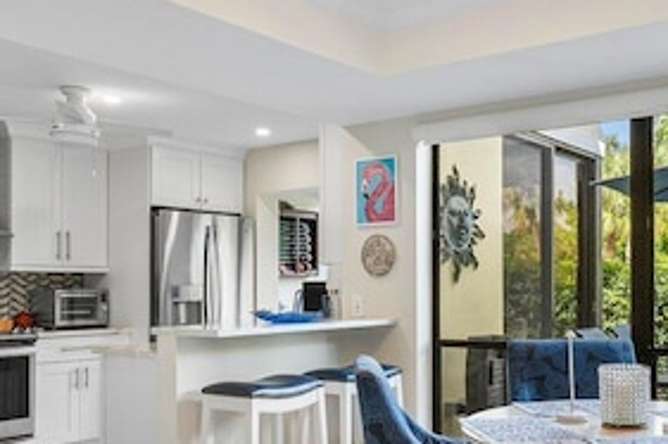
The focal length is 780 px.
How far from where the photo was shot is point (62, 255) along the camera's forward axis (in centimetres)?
608

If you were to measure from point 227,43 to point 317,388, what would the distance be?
155 centimetres

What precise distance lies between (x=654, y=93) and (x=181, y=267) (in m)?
3.79

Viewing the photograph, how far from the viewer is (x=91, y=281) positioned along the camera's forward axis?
6.44 meters

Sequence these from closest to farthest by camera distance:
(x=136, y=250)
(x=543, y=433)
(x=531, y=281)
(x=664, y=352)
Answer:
(x=543, y=433) → (x=664, y=352) → (x=531, y=281) → (x=136, y=250)

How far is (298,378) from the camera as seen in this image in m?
3.68

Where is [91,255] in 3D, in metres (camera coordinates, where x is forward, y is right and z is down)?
(6.22, -1.78, 0.28)

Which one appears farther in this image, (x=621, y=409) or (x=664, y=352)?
(x=664, y=352)

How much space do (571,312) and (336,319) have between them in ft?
4.52

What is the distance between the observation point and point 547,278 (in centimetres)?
447

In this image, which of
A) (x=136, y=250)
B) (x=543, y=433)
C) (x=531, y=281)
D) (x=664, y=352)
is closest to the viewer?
(x=543, y=433)

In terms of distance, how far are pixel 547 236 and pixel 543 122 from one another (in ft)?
2.81

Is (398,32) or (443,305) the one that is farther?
(443,305)

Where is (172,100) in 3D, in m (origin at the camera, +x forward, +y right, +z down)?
(4.92, -0.92, -0.69)

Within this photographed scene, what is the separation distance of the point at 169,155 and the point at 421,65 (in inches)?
116

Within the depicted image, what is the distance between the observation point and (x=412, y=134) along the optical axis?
456cm

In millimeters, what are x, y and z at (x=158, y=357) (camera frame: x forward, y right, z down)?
(3672, -782, 627)

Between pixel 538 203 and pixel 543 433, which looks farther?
pixel 538 203

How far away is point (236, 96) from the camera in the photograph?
4301 millimetres

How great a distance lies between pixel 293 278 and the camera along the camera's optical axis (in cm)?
671

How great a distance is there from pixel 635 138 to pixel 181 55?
2.16 meters

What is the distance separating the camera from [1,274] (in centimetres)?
616

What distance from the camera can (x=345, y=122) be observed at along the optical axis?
190 inches
